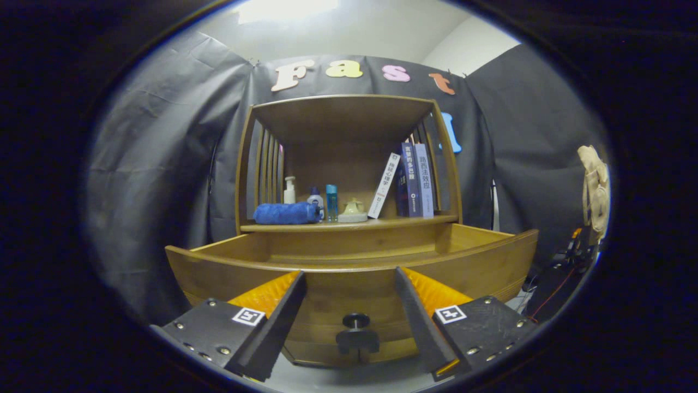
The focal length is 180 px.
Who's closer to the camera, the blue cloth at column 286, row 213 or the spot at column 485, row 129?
That would be the blue cloth at column 286, row 213.
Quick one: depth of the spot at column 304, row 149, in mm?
Roughly 743 mm from the viewpoint.
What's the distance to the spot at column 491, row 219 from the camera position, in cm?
Close to 89.6 cm.
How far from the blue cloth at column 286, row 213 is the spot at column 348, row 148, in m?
They're about 0.468 m apart.
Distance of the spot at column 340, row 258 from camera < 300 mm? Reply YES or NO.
NO.
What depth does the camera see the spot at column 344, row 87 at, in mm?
It's roughly 780 mm from the lens.
